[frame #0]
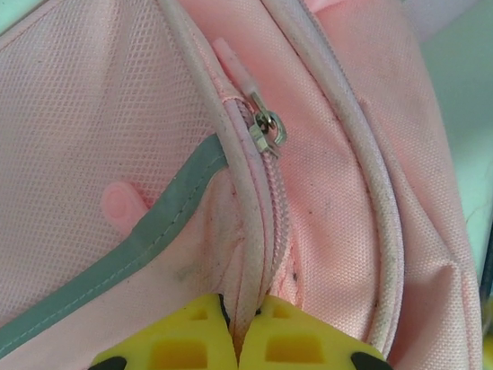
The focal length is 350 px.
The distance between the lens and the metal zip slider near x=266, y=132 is 3.5 inches.
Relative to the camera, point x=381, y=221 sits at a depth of 3.8 inches.
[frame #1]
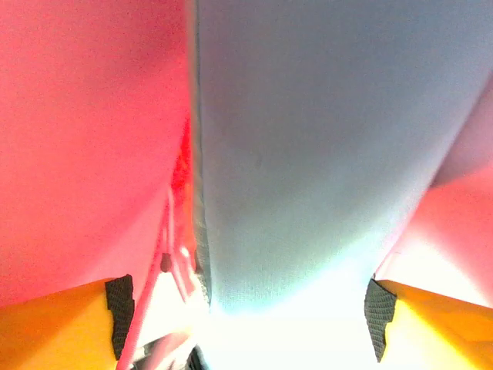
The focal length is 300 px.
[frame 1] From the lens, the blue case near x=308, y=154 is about 3.5 inches away.
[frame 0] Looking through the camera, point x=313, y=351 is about 2.7 inches away.
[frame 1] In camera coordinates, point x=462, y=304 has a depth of 2.9 inches.
